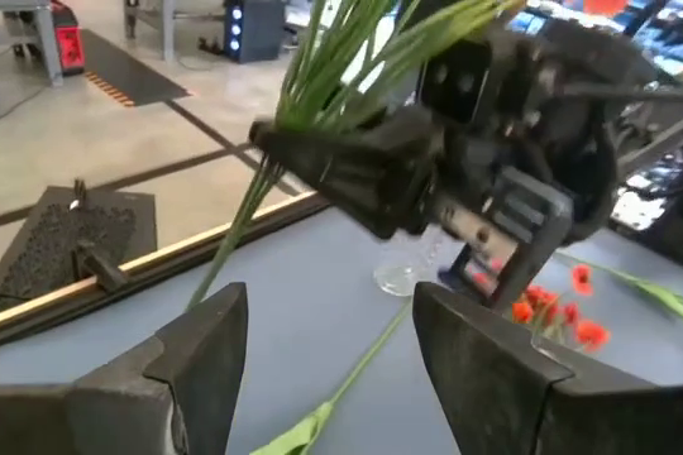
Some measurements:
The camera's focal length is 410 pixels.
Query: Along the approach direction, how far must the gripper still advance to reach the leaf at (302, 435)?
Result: Approx. 0.165 m.
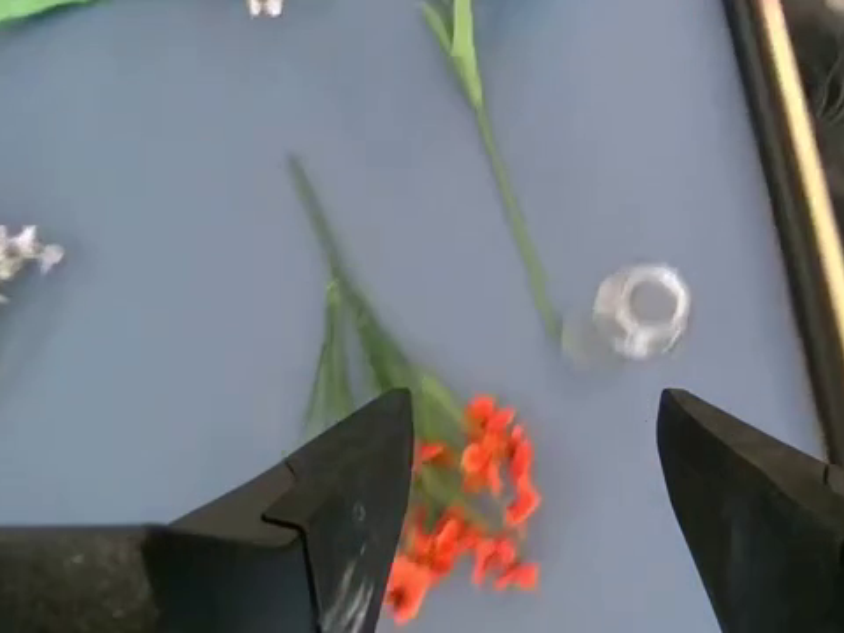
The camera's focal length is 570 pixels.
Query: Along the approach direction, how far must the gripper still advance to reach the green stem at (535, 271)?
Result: Approx. 0.302 m.
